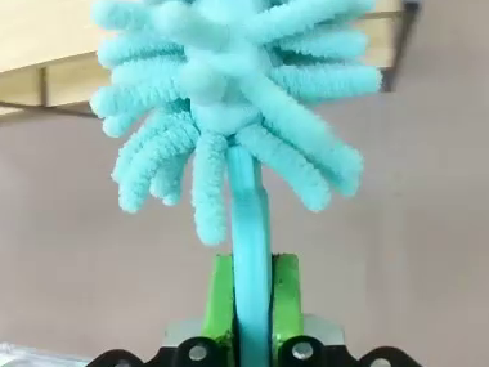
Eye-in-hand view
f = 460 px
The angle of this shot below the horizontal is 76 degrees.
